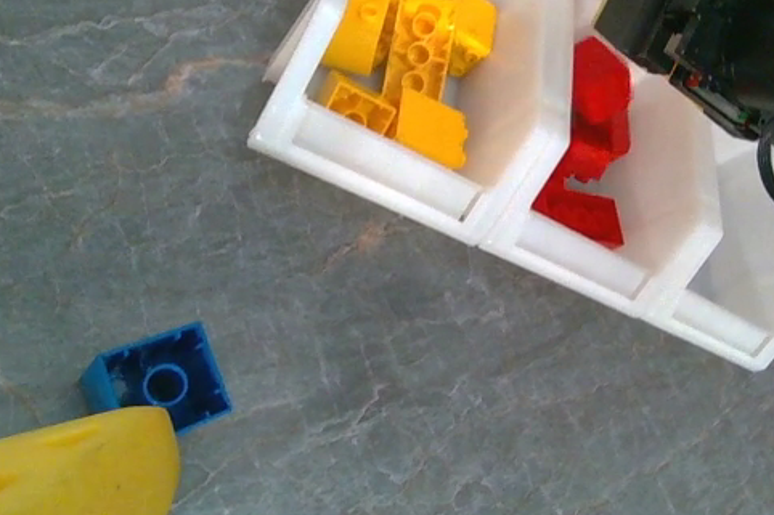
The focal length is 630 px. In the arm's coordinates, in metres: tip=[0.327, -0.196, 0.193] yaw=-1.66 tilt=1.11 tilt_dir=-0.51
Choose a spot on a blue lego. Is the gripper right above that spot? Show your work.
Blue lego: at (167, 369)
Going straight down, the gripper lands at: (159, 502)
Offset right in the picture ≈ -0.015 m
Offset up in the picture ≈ 0.037 m
Picture right, in the arm's axes = (cos(yaw), sin(yaw)) = (cos(-1.66), sin(-1.66)) = (-0.089, -0.996)
Picture up, in the arm's axes = (-sin(yaw), cos(yaw)) = (0.996, -0.089)
Move = offset right * picture right + offset up * picture up = -0.015 * (-0.089, -0.996) + 0.037 * (0.996, -0.089) = (0.038, 0.012) m
Target = tip + move = (0.327, -0.196) + (0.038, 0.012) = (0.365, -0.184) m
Length of the move = sqrt(0.038^2 + 0.012^2) = 0.040 m
Lined up (within 0.02 m)? 0.040 >= 0.02, so no
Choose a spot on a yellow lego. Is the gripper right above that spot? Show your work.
Yellow lego: at (432, 129)
Going straight down, the gripper lands at: (159, 502)
Offset right in the picture ≈ 0.083 m
Offset up in the picture ≈ 0.172 m
Picture right, in the arm's axes = (cos(yaw), sin(yaw)) = (cos(-1.66), sin(-1.66)) = (-0.089, -0.996)
Picture up, in the arm's axes = (-sin(yaw), cos(yaw)) = (0.996, -0.089)
Move = offset right * picture right + offset up * picture up = 0.083 * (-0.089, -0.996) + 0.172 * (0.996, -0.089) = (0.164, -0.098) m
Target = tip + move = (0.327, -0.196) + (0.164, -0.098) = (0.491, -0.294) m
Length of the move = sqrt(0.164^2 + (-0.098)^2) = 0.191 m
Lined up (within 0.02 m)? 0.191 >= 0.02, so no
